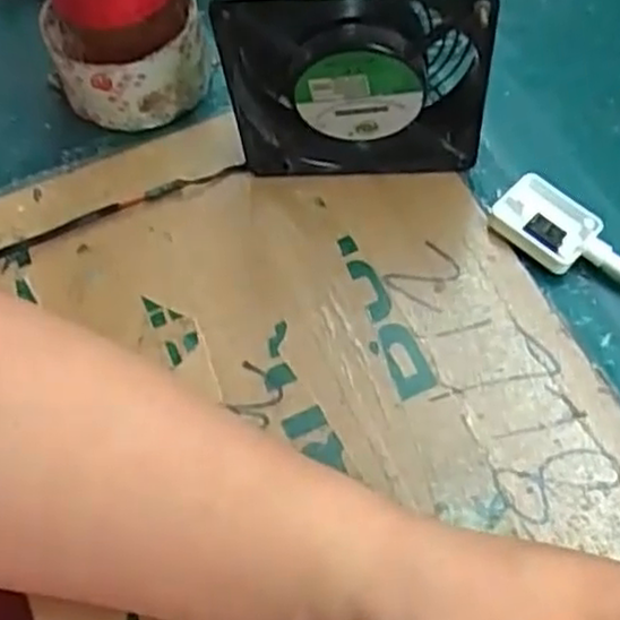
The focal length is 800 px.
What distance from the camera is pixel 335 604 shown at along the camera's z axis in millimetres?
250

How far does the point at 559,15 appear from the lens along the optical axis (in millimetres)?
465

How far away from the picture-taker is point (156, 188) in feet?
1.371

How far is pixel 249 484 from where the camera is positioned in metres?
0.267

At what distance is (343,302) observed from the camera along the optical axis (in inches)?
15.24

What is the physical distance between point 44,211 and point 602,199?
0.290 m

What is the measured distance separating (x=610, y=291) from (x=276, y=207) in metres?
0.174

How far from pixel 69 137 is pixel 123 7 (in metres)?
0.098

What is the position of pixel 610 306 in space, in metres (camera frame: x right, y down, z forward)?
(0.145, -0.002, 0.377)

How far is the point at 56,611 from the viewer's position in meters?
0.337

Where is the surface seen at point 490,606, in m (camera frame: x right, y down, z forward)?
(0.049, 0.080, 0.218)

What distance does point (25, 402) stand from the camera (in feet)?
0.922

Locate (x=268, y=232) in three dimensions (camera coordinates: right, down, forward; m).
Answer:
(-0.021, -0.041, 0.411)

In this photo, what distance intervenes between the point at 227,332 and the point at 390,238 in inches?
3.70

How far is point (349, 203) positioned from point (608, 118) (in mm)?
153

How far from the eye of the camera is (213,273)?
0.400 m

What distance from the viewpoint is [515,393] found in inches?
14.12

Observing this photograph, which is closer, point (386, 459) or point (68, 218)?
point (386, 459)

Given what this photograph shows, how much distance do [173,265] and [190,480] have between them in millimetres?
160
